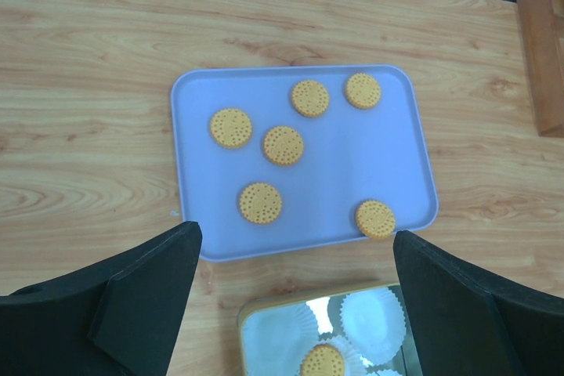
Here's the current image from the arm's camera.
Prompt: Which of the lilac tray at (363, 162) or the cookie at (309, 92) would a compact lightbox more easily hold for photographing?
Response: the cookie

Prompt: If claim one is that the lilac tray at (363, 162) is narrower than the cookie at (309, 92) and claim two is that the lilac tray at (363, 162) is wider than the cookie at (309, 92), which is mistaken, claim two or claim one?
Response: claim one

